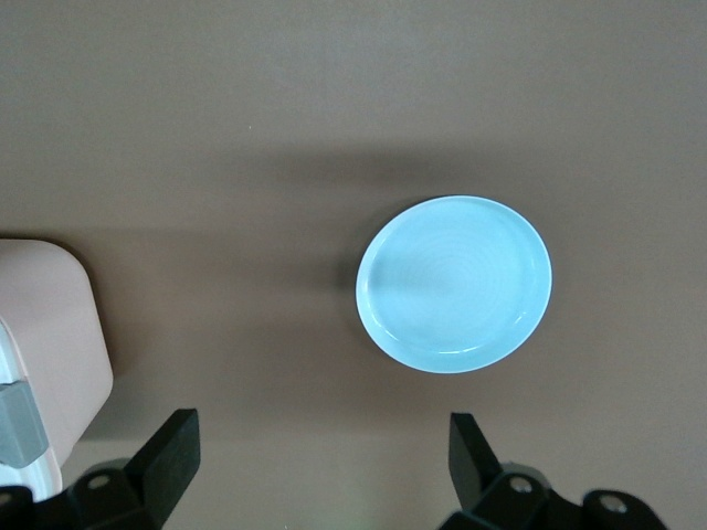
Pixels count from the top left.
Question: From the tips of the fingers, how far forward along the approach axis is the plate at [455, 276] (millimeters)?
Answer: ~253 mm

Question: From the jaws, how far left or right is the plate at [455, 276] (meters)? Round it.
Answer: right 0.11 m

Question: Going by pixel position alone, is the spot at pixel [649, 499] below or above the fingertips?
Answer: below

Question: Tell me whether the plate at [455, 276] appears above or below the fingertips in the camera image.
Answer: above

